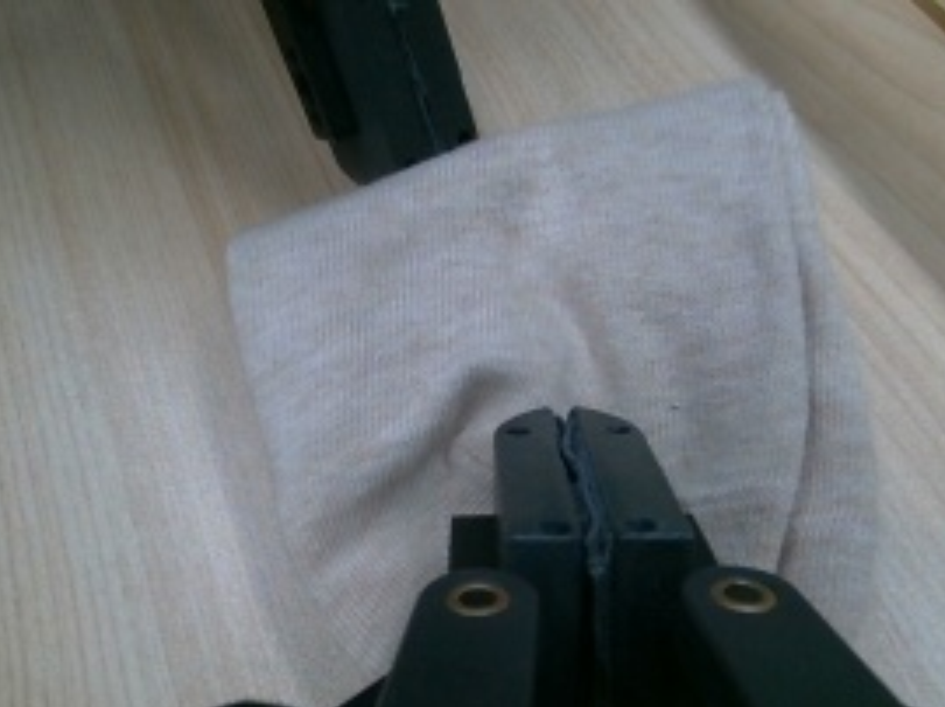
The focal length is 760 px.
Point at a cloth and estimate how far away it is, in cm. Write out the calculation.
Location: (582, 267)
Edges: (261, 444), (847, 343)
Apparent size = √((847 - 261)² + (444 - 343)²) = 595 px
True size ≈ 9.0 cm
Depth = focal length · true size / apparent size = 760 · 9.0 / 595 = 11.5 cm
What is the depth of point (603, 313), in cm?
10.5
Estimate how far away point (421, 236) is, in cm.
11.1
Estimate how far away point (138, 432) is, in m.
0.13
